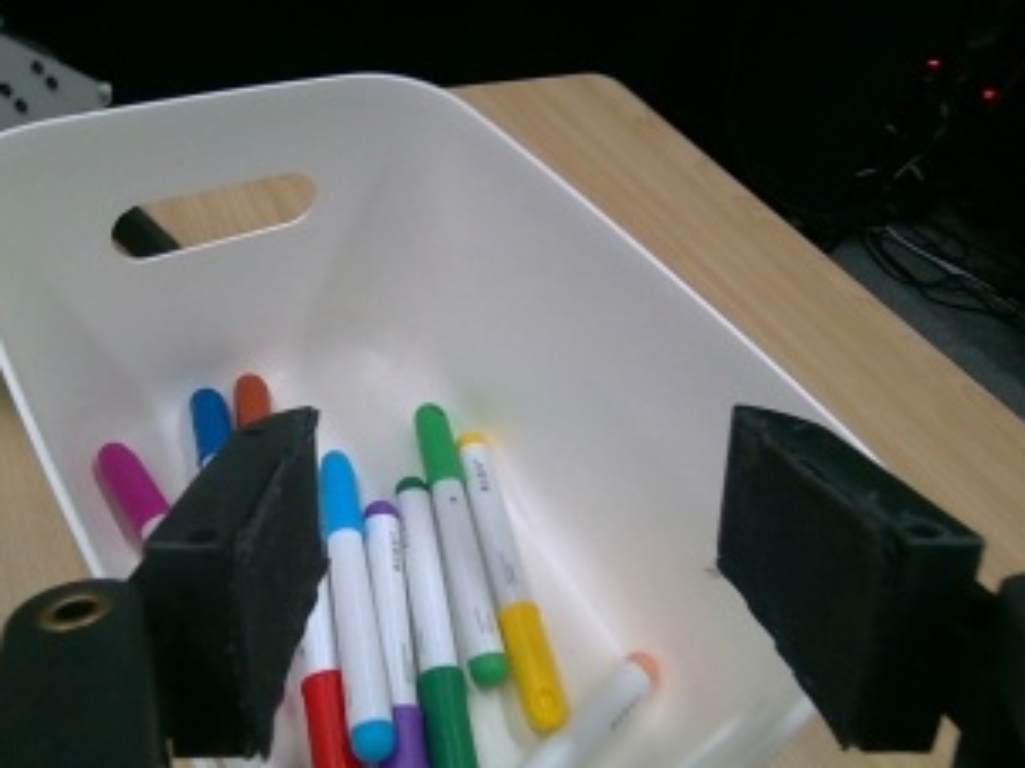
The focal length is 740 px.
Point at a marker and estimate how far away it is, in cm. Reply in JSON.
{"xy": [522, 624], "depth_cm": 28.2}
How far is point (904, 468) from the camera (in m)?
0.408
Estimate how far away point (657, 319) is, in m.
0.246
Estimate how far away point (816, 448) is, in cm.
8.6
